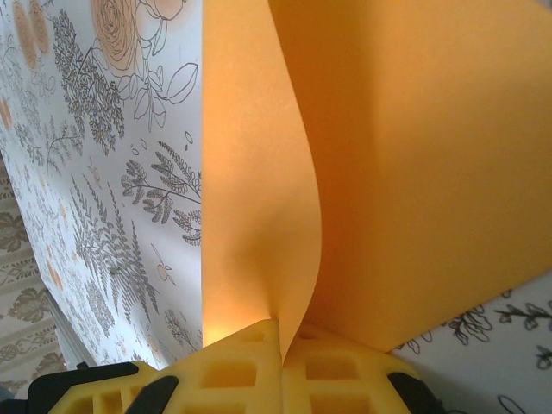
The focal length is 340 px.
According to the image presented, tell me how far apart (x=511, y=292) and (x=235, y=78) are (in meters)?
0.07

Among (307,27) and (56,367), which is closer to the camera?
(307,27)

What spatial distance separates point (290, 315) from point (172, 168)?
0.07 meters

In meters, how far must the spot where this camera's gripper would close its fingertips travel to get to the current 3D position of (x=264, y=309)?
0.01

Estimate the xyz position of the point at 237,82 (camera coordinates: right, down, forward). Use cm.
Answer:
(-0.9, -2.8, 7.5)

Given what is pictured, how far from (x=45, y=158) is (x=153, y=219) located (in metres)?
0.20

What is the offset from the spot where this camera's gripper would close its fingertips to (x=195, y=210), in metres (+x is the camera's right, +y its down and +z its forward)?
(-0.029, -0.034, 0.020)

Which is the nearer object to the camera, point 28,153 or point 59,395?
point 59,395

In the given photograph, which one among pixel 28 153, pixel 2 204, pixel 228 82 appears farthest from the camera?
pixel 2 204

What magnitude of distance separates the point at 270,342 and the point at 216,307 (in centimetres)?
3.1

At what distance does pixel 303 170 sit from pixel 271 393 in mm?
42

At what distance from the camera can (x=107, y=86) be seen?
0.14 m

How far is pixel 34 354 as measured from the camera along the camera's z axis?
61.2cm

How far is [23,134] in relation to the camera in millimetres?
315

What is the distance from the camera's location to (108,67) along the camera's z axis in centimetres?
13.4

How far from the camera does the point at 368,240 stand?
6.4 cm

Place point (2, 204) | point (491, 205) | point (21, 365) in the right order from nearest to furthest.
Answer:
point (491, 205) → point (2, 204) → point (21, 365)

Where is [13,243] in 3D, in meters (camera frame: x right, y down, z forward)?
(-0.444, 0.062, 0.557)

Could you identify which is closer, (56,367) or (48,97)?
(48,97)

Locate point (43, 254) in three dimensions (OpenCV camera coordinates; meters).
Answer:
(-0.324, 0.066, 0.459)

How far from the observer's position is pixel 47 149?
0.837ft

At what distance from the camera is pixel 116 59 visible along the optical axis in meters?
0.13

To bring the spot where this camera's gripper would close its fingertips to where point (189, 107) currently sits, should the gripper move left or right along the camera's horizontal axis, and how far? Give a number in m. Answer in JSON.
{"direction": "left", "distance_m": 0.028}

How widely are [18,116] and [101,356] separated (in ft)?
0.81

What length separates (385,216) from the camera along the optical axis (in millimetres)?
61

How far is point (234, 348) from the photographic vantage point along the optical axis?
2.90 inches

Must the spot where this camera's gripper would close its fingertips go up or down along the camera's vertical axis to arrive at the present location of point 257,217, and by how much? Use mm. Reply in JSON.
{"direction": "up", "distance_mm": 33}
